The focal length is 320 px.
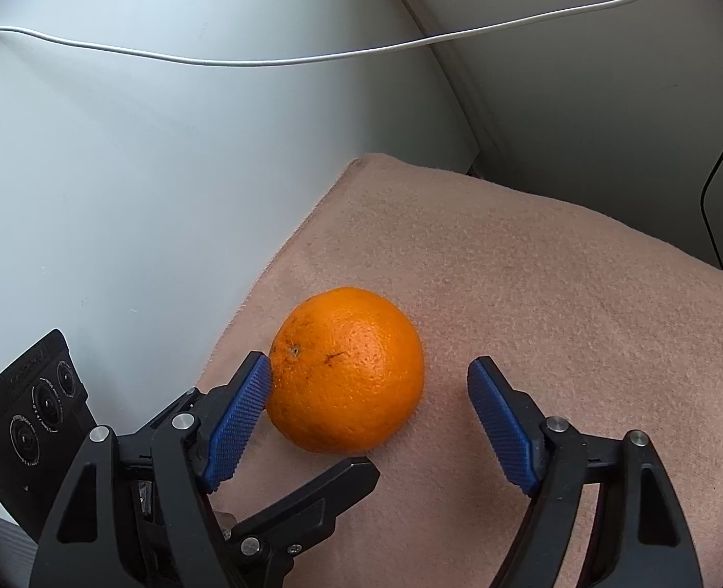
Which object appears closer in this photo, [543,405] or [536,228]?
[543,405]

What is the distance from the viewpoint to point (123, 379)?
17.7 centimetres

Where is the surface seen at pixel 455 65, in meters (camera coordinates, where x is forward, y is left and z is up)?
(0.232, -0.088, 0.214)

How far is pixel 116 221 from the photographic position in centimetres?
14.2

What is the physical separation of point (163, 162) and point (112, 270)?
74 millimetres

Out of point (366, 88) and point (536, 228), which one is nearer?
point (536, 228)

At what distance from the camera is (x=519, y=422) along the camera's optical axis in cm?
7.3

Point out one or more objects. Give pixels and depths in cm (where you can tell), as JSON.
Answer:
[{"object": "black cable", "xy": [720, 158]}, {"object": "white cable", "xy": [313, 59]}, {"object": "orange", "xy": [345, 371], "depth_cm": 10.2}]

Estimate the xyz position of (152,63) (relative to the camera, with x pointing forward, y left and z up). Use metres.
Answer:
(0.114, 0.121, 0.129)

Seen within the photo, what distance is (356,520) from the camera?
119mm

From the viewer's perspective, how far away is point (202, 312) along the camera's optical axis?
8.04 inches

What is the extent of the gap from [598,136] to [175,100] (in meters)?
0.312

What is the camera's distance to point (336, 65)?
187 mm

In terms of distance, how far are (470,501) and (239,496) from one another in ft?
0.462

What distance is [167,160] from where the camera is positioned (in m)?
0.149

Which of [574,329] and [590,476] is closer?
[590,476]

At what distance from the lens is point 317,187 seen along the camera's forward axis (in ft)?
0.737

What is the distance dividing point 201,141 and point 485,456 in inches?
8.62
